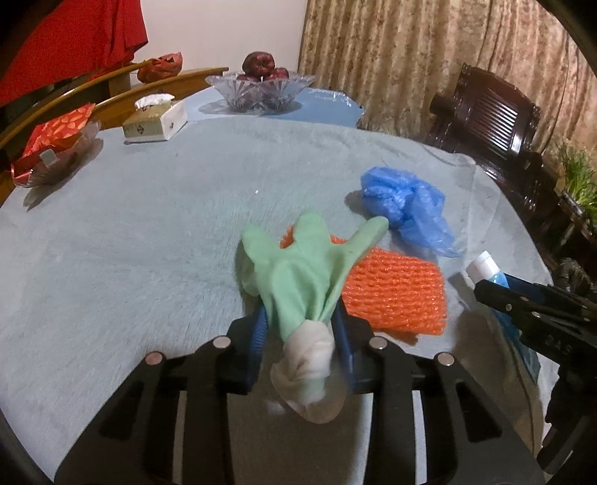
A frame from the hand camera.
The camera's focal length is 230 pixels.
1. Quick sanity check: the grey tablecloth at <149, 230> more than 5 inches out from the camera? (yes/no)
yes
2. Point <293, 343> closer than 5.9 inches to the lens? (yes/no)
yes
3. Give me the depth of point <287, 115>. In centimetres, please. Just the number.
45.3
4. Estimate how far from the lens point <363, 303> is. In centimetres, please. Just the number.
14.2
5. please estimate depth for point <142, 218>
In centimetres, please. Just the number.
19.8
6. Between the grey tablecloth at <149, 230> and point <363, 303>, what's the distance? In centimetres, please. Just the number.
19.9
